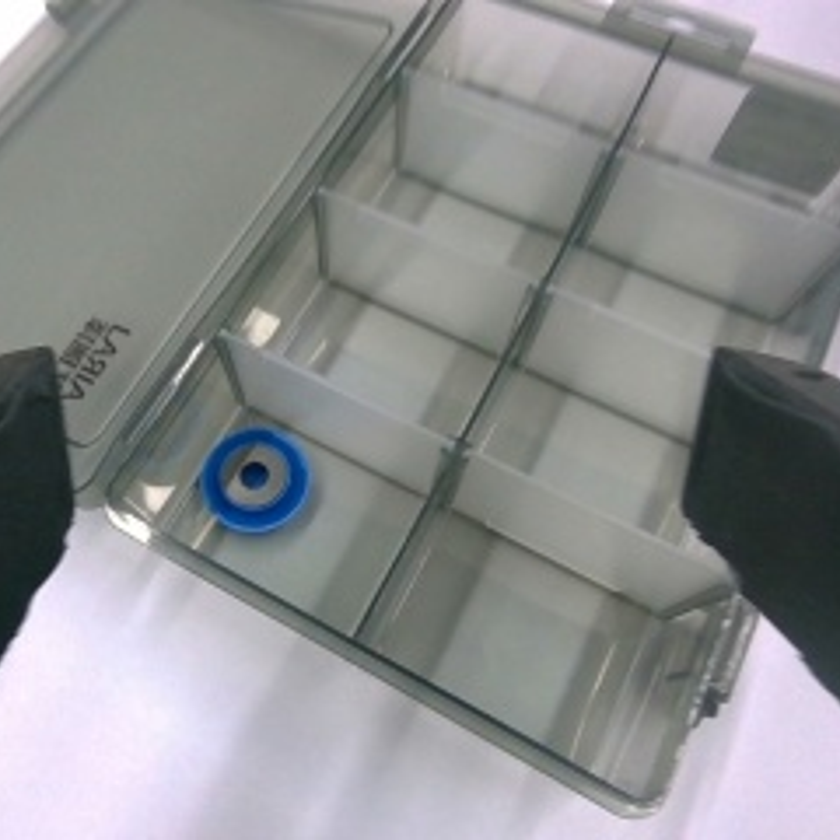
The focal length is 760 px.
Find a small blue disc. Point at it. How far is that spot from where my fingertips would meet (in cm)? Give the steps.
Where the fingertips would meet: pixel (363, 387), depth ≈ 10.8 cm
Small blue disc: pixel (253, 474), depth ≈ 20.9 cm
Forward = object depth − fingertip depth = 20.9 − 10.8 = 10.1 cm
Right of the fingertips ≈ -2.6 cm
Down from the fingertips ≈ 1.9 cm
Distance = √(forward² + right² + down²) = √(10.1² + (-2.6)² + 1.9²) = 10.6 cm
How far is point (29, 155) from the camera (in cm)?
25.8
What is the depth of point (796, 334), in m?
0.22
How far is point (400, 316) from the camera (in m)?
0.23
